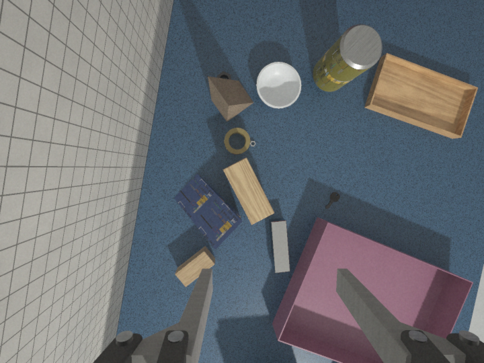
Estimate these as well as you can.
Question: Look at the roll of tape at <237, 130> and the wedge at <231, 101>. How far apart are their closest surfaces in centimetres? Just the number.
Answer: 1.8

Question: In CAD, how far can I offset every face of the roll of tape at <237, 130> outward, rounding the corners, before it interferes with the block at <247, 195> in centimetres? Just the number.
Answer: 1.1

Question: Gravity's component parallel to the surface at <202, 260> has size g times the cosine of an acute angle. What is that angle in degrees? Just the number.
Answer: 90

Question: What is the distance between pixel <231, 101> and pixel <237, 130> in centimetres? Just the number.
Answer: 9.4

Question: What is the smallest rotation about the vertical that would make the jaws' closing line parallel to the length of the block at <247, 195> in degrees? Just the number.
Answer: 63

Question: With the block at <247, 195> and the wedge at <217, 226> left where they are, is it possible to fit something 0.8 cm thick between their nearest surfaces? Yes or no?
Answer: yes

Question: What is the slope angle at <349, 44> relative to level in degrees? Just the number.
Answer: 0

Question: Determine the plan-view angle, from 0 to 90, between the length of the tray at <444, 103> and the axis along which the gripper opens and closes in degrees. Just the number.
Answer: 17

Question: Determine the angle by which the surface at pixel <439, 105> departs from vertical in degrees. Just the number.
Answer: 90

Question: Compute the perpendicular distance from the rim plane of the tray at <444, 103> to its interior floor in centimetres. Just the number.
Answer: 1.7

